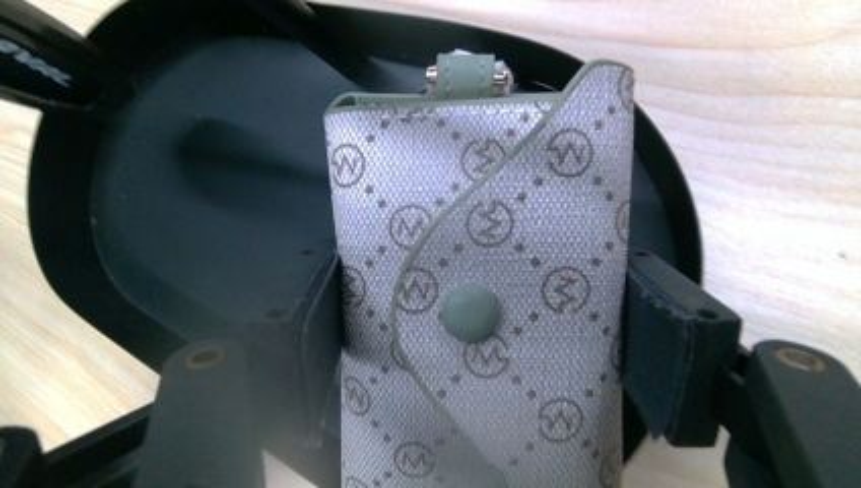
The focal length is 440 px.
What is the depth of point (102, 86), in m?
0.19
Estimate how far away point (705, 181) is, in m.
0.14
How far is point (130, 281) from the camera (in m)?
0.22
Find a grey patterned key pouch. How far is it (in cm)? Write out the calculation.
Pixel: (482, 177)
Opposite edges: (344, 271), (624, 271)
Apparent span = 624 - 344 = 280 px
Real span ~ 5.2 cm
Depth = focal length * real span / apparent span = 440 * 5.2 / 280 = 8.2 cm
